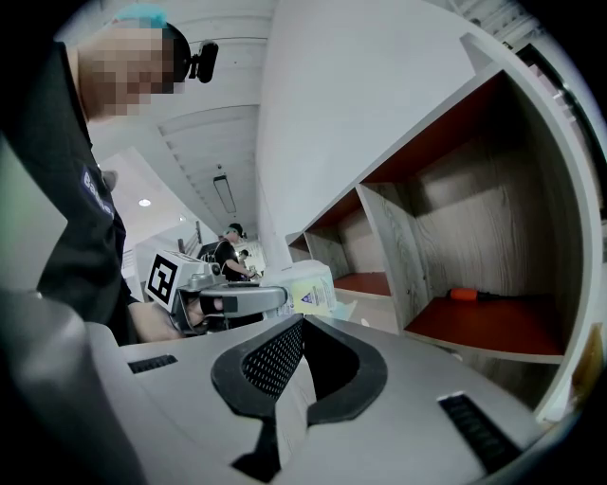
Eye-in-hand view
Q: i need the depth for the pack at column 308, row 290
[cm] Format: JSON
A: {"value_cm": 16.5}
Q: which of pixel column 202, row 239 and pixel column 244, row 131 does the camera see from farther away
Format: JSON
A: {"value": "pixel column 202, row 239"}
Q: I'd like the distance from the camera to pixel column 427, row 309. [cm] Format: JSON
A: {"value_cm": 21.2}
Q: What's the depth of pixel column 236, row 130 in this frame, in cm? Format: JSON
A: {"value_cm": 140.5}
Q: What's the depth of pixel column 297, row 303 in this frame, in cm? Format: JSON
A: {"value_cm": 16.2}
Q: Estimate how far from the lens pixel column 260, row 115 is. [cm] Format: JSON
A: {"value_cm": 120.2}
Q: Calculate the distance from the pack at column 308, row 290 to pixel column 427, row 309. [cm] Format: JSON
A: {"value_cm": 24.9}
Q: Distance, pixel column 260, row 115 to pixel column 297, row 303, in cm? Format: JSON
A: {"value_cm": 182.7}
